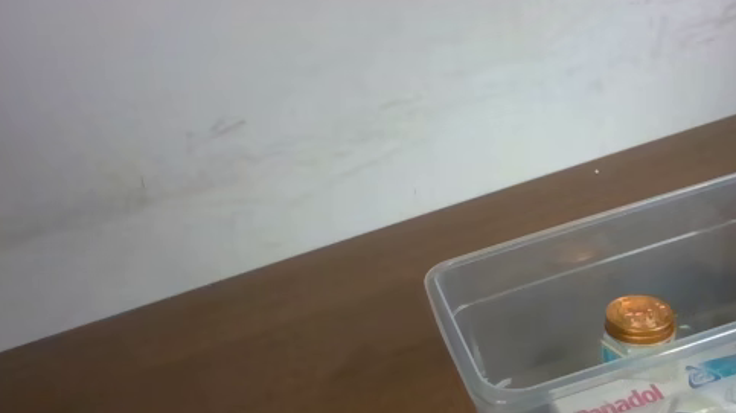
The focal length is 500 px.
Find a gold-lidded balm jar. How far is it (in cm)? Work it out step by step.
Position in the image: (642, 322)
Edges: (605, 329), (675, 329)
Size in the image = 675 - 605 = 70 px
Actual size ≈ 3.9 cm
Distance = focal length * actual size / size in the image = 500 * 3.9 / 70 = 27.9 cm
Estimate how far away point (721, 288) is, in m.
0.350
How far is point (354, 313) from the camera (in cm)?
47.3
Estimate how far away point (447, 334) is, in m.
0.253
